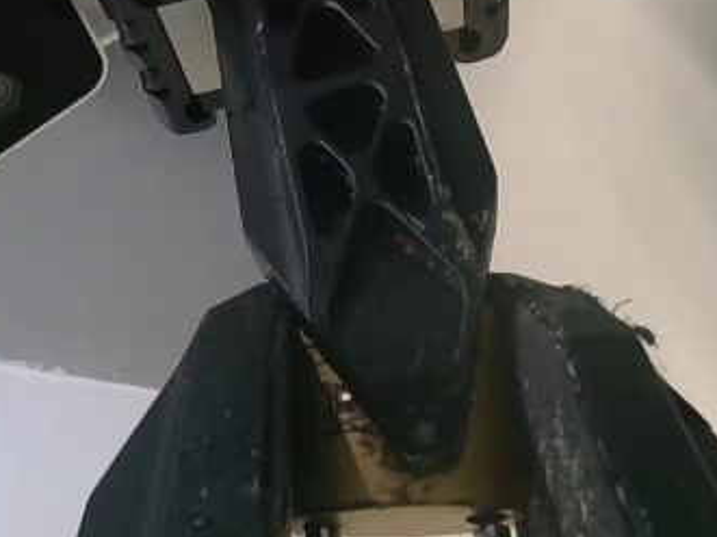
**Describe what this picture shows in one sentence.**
A close view of dark, scuffed mechanical parts with triangular recesses and some fuzzy debris on them, against plain pale and grey surfaces.

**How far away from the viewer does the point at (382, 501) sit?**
Approximately 3.2 in.

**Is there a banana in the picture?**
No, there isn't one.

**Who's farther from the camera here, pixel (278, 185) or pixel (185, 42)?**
Pixel (185, 42).

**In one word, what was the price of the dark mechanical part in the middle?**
Unknown

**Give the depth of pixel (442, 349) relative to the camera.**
Approximately 3.3 in.

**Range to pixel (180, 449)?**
Approximately 2.6 in.

